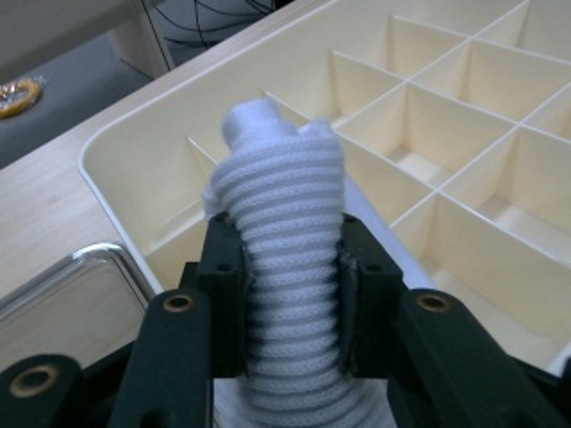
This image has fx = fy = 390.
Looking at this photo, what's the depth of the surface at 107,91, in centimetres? 150.9 cm
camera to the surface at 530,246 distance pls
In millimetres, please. 146 mm
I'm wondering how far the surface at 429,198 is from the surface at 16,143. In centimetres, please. 165.0 cm
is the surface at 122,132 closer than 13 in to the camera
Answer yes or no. yes
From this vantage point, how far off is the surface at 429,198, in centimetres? 16.5 cm
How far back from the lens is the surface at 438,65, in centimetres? 23.5 cm
